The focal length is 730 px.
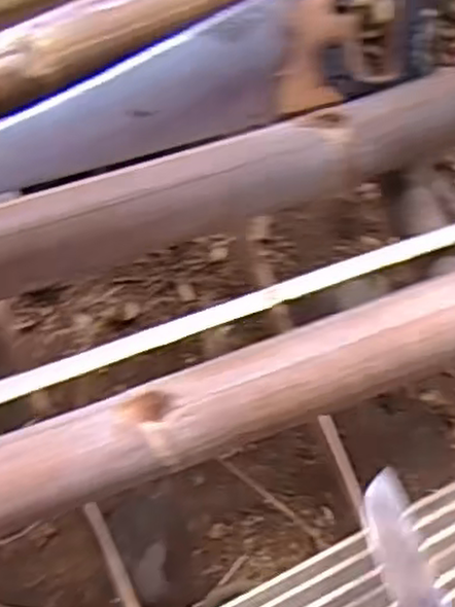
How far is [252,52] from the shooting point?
24.69 inches

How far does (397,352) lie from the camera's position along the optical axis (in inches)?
21.27

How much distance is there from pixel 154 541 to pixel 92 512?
0.336 m

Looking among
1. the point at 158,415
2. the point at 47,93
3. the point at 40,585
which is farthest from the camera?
the point at 40,585

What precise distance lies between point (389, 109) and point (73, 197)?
269 millimetres

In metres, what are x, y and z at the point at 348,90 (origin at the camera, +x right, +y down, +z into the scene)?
(0.103, -0.183, 0.640)

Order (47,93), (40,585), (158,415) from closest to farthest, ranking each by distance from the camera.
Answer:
(158,415) < (47,93) < (40,585)

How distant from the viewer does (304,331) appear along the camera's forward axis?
0.556 metres

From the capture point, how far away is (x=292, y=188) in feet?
1.983

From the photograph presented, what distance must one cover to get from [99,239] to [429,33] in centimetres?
67.9

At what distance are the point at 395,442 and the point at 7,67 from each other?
0.673 metres

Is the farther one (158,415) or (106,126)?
(106,126)

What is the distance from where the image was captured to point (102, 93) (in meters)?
0.601

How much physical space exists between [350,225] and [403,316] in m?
0.432

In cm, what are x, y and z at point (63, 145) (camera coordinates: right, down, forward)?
(-13.6, -13.1, 60.2)

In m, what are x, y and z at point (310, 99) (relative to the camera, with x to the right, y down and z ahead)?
(0.071, -0.175, 0.638)

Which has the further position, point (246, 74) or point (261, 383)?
point (246, 74)

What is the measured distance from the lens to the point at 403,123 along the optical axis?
0.628 metres

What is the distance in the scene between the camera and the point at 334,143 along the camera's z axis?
59.8cm

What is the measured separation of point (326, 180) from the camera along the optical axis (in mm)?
612

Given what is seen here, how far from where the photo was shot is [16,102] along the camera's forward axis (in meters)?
0.606

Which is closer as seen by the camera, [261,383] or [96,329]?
[261,383]

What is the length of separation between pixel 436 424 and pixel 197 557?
1.188 ft
